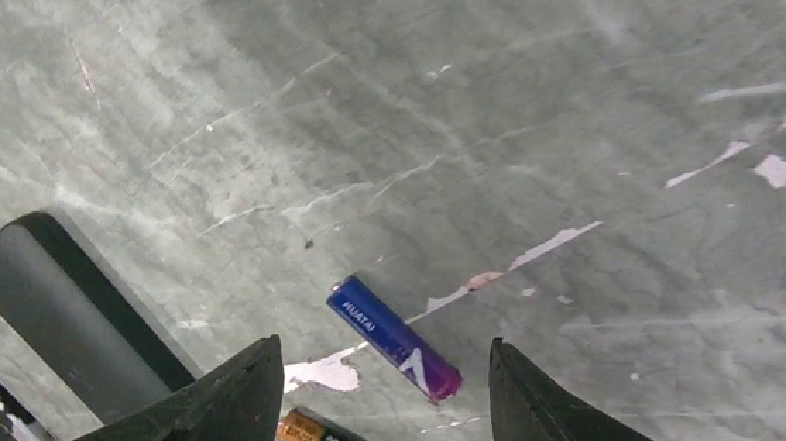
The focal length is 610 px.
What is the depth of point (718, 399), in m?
0.157
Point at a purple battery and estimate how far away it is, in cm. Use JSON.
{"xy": [356, 303], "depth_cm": 16.1}
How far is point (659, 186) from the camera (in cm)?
13.6
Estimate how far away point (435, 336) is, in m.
0.170
